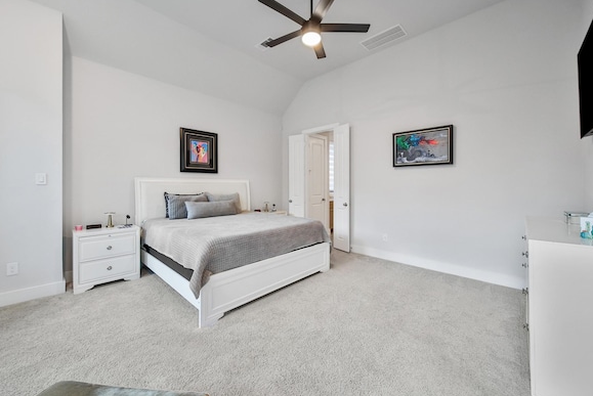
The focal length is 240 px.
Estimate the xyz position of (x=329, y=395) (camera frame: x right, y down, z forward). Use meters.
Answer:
(0.19, 1.14, 1.42)

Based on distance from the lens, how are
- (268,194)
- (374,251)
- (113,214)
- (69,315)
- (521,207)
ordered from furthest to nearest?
1. (268,194)
2. (374,251)
3. (113,214)
4. (521,207)
5. (69,315)

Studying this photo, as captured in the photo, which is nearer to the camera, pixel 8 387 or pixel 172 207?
pixel 8 387

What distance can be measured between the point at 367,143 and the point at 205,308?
3.34 meters

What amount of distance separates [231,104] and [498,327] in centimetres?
484

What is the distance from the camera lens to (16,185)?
239cm

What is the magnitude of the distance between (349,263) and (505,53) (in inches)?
128

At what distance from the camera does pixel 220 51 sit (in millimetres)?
3712

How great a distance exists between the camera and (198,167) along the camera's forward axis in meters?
4.17

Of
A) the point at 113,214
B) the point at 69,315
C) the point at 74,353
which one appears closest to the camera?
the point at 74,353

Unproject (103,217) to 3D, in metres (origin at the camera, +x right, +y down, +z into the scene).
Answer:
(-2.60, 0.26, 3.27)

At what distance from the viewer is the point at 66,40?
282cm

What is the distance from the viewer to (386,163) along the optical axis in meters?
3.84

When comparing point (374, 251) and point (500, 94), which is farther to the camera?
point (374, 251)

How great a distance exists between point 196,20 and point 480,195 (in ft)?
14.0

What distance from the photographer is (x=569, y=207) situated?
2.51 meters

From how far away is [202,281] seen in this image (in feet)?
6.69

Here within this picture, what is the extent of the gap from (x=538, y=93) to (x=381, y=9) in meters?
1.98

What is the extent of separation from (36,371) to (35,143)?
2.15 m

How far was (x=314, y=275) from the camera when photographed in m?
3.18

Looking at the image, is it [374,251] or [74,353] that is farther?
[374,251]

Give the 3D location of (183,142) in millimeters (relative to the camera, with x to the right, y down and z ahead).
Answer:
(-1849, -913, 3951)

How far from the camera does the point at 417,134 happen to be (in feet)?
11.3
